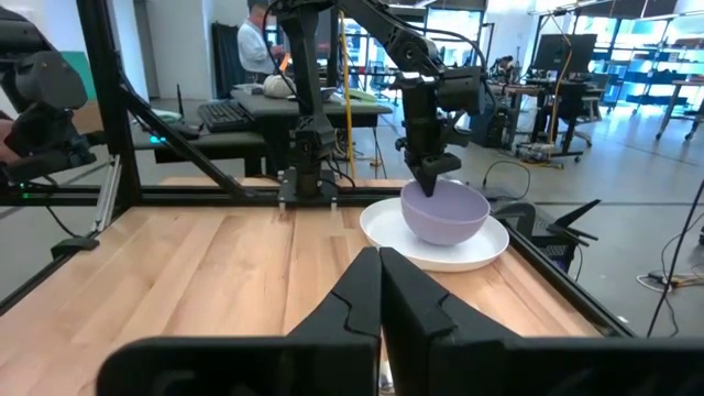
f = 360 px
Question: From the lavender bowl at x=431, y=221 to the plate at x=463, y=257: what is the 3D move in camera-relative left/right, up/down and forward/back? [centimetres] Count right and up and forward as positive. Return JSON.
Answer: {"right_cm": 5.4, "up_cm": -5.8, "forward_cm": 1.2}

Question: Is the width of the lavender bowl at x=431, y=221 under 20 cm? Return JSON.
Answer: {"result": true}

